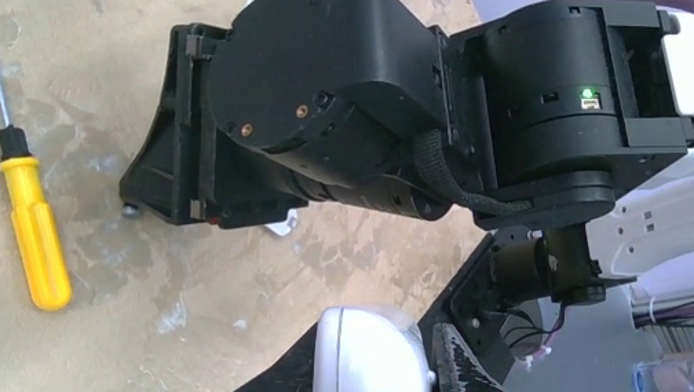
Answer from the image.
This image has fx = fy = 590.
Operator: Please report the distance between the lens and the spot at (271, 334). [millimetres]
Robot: 423 mm
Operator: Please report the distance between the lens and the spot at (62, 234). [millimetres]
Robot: 354 mm
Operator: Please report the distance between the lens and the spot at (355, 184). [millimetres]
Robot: 224 mm
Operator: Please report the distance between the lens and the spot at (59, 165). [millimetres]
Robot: 363 mm
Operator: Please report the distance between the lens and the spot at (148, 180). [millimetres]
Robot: 349 mm
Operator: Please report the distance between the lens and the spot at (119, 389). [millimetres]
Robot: 346 mm
